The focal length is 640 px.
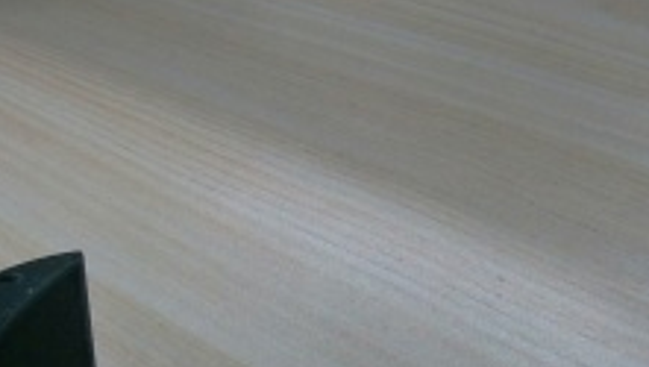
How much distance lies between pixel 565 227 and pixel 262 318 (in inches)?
2.64

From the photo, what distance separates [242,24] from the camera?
19.7cm

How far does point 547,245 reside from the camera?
13.3 centimetres

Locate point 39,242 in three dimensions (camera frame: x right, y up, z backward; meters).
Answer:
(-0.068, -0.014, -0.152)

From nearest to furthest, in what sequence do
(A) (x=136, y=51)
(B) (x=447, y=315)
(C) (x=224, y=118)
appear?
(B) (x=447, y=315)
(C) (x=224, y=118)
(A) (x=136, y=51)

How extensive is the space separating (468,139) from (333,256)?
4.6 cm

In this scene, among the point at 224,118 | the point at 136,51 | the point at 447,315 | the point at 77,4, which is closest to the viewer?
the point at 447,315

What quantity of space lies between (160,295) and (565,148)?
0.323ft

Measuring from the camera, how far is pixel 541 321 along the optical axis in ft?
0.401

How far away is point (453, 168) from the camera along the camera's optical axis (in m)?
0.150

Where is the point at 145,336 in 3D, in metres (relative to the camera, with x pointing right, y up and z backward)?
(-0.037, -0.032, -0.131)

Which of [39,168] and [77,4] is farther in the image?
[77,4]

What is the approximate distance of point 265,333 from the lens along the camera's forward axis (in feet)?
0.420

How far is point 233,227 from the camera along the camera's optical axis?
0.481ft

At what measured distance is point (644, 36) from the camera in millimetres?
171

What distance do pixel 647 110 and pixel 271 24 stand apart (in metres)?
0.106

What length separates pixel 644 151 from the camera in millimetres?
146

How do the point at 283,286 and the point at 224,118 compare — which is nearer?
the point at 283,286

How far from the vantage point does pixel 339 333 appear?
12.6cm

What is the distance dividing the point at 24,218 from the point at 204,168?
45mm

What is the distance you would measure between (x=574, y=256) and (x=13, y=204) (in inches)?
5.26

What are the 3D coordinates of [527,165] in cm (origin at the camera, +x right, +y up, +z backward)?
(4.7, 0.4, -14.8)
